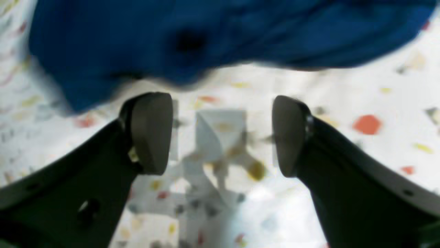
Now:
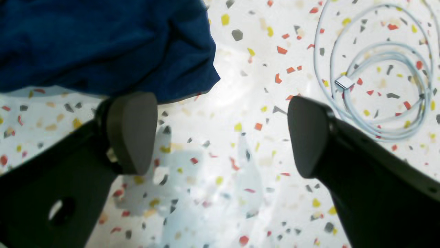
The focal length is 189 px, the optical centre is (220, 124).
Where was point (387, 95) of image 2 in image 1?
out of view
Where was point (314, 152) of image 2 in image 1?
on the gripper
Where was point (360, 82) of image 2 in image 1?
out of view
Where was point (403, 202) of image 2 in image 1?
on the gripper
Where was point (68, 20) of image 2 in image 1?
out of view
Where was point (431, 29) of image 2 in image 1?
out of view
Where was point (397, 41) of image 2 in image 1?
out of view
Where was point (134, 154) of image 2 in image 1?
on the gripper
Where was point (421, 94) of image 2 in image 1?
out of view
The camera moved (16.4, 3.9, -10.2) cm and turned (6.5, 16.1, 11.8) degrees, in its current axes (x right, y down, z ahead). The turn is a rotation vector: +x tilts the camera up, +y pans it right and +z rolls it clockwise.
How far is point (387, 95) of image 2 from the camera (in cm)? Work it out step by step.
In image 1: out of view, so can't triangulate
Estimated depth ≈ 24.5 cm
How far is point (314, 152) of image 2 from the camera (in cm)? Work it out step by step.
In image 1: it moves with the camera, so can't triangulate
Estimated depth ≈ 7.4 cm
